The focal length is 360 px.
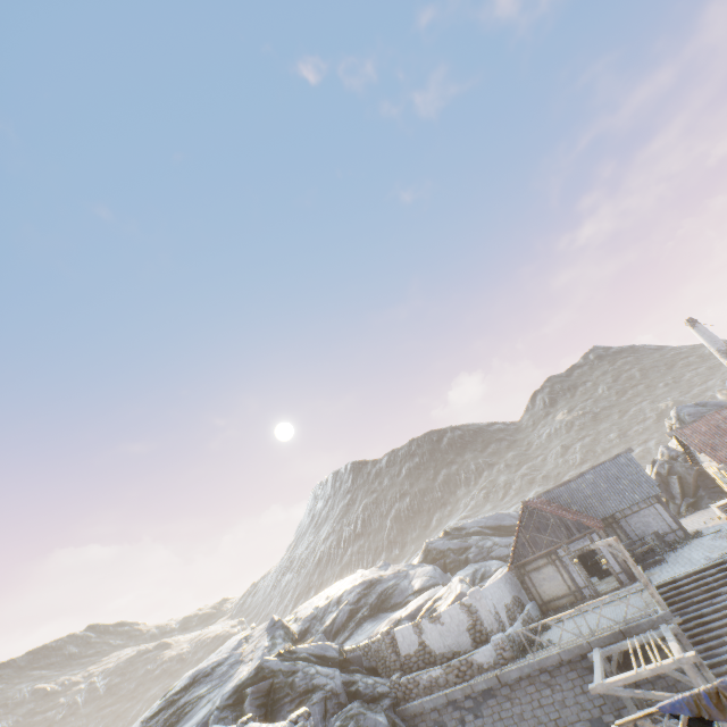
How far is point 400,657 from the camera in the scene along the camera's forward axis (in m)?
20.7

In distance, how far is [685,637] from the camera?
14.4 metres

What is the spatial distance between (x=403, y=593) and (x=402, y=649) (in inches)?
469

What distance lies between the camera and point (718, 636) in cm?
1520

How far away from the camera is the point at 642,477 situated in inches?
993

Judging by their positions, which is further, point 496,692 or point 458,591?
point 458,591

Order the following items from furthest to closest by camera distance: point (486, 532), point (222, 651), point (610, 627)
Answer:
point (486, 532) → point (222, 651) → point (610, 627)

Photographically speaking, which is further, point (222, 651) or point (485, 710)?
point (222, 651)

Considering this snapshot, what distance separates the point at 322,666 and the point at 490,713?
9.32m

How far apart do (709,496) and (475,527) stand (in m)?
21.5

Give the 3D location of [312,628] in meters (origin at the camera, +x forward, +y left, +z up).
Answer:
(30.36, 4.22, -22.15)

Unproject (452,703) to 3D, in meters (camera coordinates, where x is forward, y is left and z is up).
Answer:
(17.89, -4.39, -16.74)

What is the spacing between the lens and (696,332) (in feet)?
90.7

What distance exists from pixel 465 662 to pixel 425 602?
999cm

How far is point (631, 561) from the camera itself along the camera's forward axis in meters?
15.9

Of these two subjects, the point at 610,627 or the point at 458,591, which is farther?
the point at 458,591

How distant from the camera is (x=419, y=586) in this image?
31.9 metres

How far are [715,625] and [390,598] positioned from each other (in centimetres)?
2270

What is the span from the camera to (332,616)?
30.1 meters

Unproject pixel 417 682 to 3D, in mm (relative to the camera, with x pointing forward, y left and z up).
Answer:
(19078, -2832, -16723)

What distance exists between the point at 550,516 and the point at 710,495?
702 inches

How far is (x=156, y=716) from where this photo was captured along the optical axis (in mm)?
23938

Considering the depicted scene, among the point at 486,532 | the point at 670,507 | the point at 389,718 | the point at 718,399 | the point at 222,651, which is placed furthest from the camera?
the point at 718,399
